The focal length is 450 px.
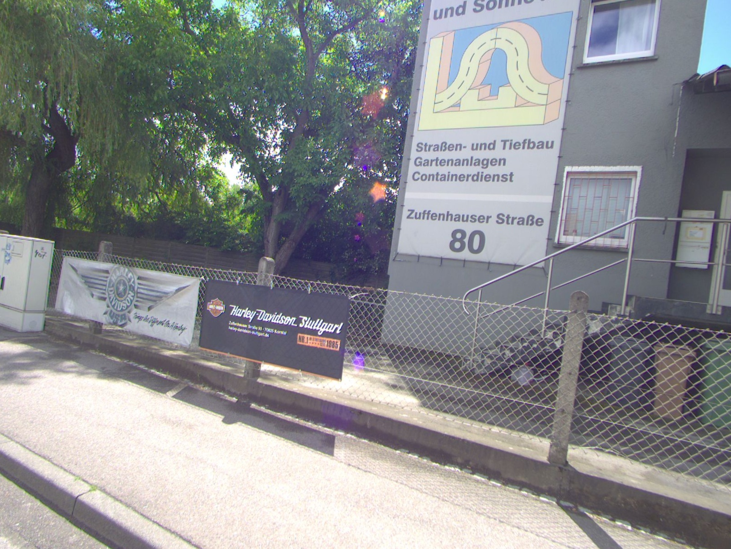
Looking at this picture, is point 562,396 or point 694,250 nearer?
point 562,396

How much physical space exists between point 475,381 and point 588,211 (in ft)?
13.1

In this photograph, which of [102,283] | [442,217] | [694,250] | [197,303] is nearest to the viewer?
[197,303]

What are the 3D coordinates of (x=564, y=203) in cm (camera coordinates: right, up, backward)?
(366, 125, -846)

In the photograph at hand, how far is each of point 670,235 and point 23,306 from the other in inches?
401

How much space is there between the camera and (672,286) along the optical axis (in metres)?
8.00

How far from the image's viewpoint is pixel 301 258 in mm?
17847

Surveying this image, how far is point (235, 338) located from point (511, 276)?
4.38 metres

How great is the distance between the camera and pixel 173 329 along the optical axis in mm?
5432

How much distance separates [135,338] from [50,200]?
16.1m

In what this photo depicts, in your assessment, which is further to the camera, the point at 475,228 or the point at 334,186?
the point at 334,186

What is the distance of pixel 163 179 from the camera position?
22574 mm

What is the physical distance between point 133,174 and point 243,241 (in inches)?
175

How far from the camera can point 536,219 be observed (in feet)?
28.3

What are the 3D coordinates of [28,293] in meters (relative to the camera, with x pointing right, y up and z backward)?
(-5.00, -0.28, -6.52)

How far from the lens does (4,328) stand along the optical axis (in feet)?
21.7

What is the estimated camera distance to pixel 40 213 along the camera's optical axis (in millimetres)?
18419

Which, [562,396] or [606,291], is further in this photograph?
[606,291]

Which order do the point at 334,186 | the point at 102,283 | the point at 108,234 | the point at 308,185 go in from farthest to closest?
the point at 108,234
the point at 334,186
the point at 308,185
the point at 102,283

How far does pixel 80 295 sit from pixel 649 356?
805 centimetres

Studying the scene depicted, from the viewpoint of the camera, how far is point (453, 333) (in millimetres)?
9158

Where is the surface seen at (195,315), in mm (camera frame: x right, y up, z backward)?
(-2029, -476, -5298)

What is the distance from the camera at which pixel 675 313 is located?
6160mm
